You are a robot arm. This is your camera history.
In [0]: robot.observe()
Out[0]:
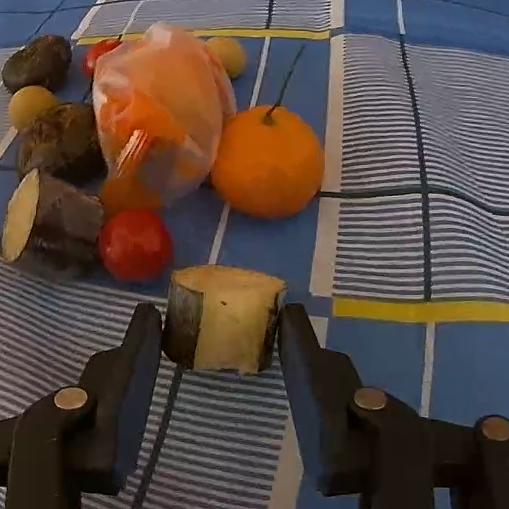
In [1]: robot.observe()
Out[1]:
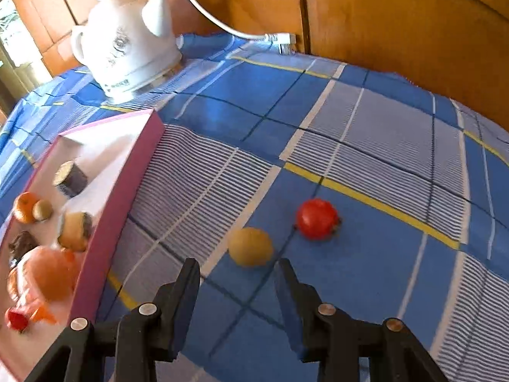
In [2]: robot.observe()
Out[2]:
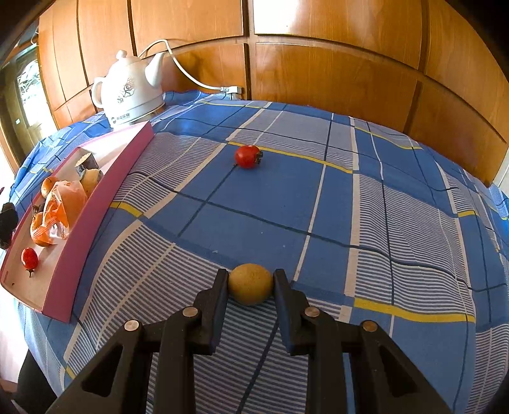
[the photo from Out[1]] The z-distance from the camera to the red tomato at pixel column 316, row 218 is 14 centimetres.
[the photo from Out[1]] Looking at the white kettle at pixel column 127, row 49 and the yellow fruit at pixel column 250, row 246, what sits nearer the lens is the yellow fruit.
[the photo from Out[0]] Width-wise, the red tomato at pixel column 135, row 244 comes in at 3 centimetres.
